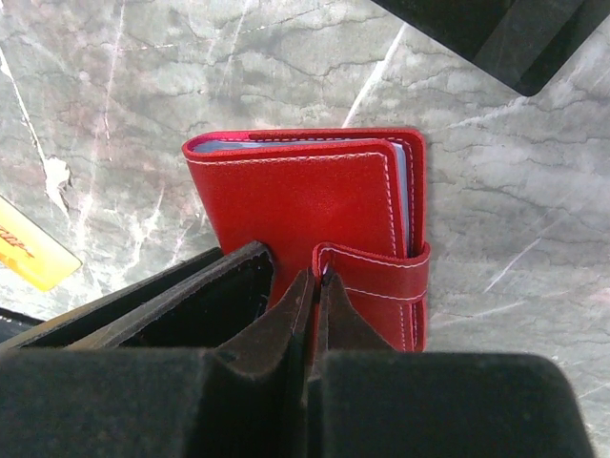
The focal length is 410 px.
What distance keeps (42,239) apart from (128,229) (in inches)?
2.33

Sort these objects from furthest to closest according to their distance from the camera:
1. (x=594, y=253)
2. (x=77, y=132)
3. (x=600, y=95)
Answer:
(x=77, y=132)
(x=594, y=253)
(x=600, y=95)

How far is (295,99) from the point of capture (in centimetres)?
13.1

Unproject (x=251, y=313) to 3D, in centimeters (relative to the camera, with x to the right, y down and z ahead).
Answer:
(-1.9, 3.0, 15.2)

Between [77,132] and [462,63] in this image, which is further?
[77,132]

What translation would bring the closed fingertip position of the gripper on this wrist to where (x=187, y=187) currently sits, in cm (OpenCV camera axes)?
(-5.2, -3.4, 1.9)

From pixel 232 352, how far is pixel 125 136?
116 mm

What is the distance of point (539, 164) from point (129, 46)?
0.442ft

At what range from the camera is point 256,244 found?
0.504 feet

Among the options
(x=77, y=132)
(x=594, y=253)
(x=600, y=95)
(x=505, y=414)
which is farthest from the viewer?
(x=77, y=132)

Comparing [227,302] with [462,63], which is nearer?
[462,63]

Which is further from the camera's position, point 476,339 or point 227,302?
point 476,339

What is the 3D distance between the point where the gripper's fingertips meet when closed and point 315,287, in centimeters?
2.4

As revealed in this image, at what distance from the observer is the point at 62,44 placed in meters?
0.144

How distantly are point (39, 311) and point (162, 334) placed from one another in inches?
7.85

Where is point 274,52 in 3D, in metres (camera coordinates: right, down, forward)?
(-0.009, -0.052, 0.124)

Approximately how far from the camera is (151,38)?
13.3cm

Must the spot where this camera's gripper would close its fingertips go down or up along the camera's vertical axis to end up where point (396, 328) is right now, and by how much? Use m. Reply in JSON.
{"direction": "down", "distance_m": 0.021}

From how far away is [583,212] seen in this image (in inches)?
4.87

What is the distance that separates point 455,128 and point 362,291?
6.6 centimetres

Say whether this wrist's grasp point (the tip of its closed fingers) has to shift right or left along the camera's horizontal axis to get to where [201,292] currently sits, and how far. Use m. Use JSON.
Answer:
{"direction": "left", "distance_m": 0.038}

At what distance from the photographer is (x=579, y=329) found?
15.3 centimetres

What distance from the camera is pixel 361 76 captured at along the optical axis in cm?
12.0

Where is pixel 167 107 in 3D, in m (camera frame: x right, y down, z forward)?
(-0.048, -0.042, 0.147)

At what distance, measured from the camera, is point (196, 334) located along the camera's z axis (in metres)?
0.133

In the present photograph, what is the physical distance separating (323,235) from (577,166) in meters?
0.082

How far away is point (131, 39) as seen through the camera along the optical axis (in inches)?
5.33
